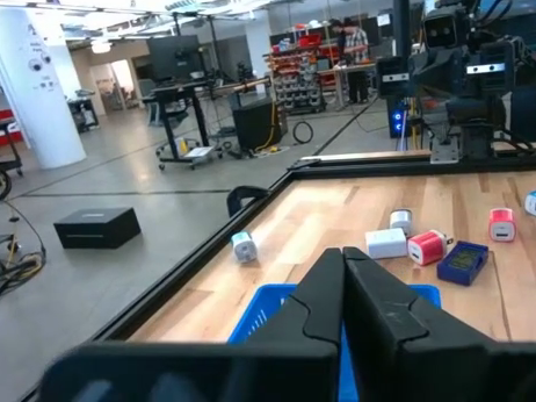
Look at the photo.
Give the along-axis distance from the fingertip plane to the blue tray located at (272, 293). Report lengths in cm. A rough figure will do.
It's 19cm.
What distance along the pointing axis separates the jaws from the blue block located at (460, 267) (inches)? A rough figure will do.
Approx. 10in.
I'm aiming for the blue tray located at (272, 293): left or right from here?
For the blue tray located at (272, 293), it's left.
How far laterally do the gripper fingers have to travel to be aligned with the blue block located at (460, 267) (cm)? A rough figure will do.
15cm to the right, more or less.
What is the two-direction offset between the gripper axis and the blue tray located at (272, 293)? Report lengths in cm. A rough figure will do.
It's 4cm to the left and 14cm down in the gripper's frame.
